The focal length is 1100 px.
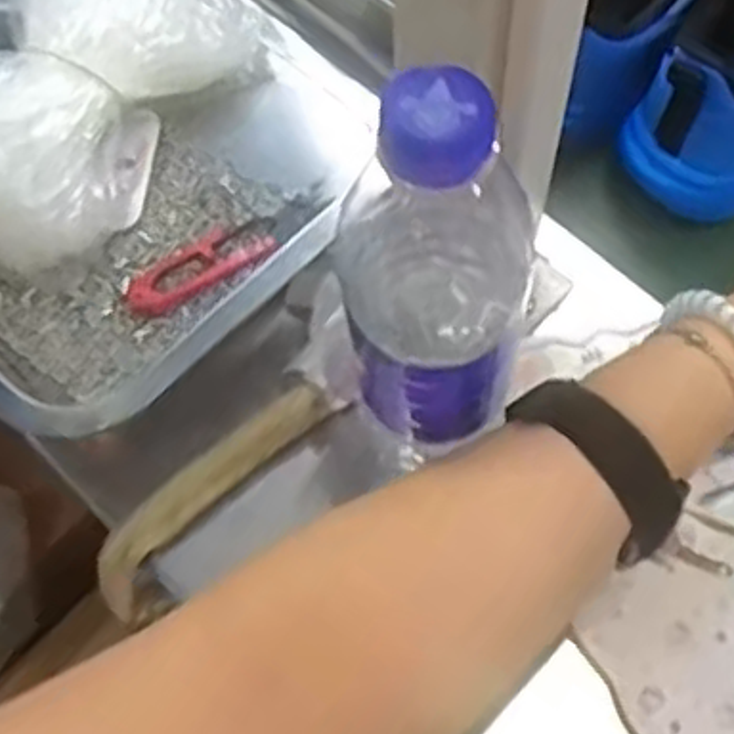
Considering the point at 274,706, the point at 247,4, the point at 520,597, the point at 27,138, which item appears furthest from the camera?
the point at 247,4

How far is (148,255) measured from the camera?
1.682 feet

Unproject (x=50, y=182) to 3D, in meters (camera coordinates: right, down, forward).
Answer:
(-0.134, -0.080, 0.479)

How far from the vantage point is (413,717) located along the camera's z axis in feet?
1.057

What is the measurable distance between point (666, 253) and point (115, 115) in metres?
0.292

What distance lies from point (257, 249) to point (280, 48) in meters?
0.123

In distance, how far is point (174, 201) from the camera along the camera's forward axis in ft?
1.725

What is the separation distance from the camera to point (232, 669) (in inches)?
11.86

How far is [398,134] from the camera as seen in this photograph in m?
0.278

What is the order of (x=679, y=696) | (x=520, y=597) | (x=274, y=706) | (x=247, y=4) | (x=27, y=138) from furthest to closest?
1. (x=247, y=4)
2. (x=27, y=138)
3. (x=679, y=696)
4. (x=520, y=597)
5. (x=274, y=706)

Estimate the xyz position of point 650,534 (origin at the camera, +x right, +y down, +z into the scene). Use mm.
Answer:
(96, 56, 372)

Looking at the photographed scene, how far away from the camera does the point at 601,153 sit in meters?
0.563

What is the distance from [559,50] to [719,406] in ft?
0.431

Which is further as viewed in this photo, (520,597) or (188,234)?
(188,234)

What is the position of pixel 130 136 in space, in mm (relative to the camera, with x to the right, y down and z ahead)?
(-112, -110, 528)

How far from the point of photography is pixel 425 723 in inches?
12.81

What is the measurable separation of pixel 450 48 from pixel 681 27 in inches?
8.59

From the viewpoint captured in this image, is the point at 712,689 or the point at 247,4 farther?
the point at 247,4

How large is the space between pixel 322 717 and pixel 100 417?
0.181 m

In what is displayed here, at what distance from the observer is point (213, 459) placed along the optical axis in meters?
0.467

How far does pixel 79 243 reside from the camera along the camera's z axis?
0.493m

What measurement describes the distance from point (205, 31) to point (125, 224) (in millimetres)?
101

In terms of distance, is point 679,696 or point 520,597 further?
point 679,696
